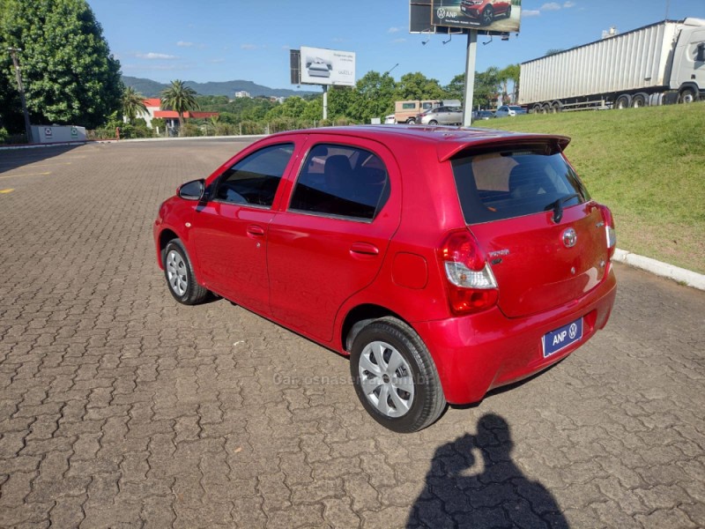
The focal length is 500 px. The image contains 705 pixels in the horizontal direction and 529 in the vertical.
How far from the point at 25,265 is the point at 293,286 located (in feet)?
16.1

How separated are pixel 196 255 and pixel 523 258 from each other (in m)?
3.05

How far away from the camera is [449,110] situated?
39562 mm

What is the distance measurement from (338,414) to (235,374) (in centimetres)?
96

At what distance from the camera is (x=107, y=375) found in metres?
3.73

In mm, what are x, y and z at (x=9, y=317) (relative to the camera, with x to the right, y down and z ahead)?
(-3293, 511, 4812)

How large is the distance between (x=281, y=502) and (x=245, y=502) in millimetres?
180

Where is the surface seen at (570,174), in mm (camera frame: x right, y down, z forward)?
(1502, -622, 3455)

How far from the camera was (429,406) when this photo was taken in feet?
9.24

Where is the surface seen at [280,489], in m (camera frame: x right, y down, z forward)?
(-0.37, 1.16, 2.58)

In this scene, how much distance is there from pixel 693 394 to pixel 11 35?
171ft

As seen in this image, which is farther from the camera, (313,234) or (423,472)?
(313,234)

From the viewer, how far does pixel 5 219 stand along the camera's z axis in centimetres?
965

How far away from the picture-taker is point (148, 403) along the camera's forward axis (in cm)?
336

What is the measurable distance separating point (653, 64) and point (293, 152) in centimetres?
2515

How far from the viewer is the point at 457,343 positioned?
2590 millimetres

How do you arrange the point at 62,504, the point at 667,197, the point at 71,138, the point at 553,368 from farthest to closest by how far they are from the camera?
1. the point at 71,138
2. the point at 667,197
3. the point at 553,368
4. the point at 62,504

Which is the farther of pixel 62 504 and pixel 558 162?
pixel 558 162

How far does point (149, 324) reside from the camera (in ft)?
15.4

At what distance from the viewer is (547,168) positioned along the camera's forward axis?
3.28m

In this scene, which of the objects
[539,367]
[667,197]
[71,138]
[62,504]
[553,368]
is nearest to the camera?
[62,504]

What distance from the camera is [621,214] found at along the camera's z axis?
8219mm
